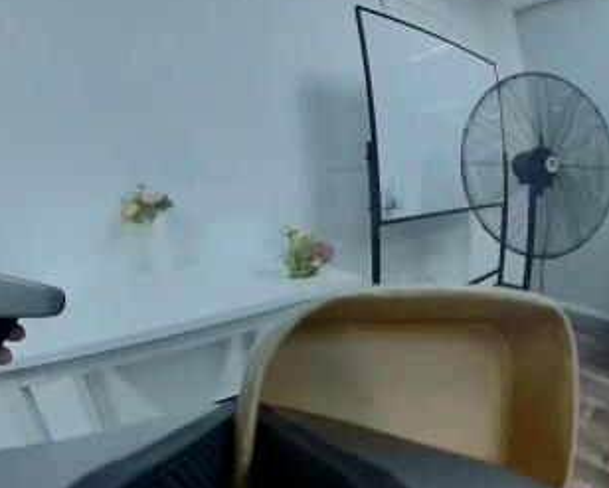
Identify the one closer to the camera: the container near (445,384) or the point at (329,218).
The container near (445,384) is closer.
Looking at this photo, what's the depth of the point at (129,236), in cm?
Somewhere near 97.0 cm.
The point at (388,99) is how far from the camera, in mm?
It's 1178 mm away.
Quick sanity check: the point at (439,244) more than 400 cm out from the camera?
no
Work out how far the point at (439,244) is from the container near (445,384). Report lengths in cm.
About 200.1 cm, straight-line.
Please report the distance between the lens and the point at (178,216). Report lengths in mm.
I'd say 1063 mm.
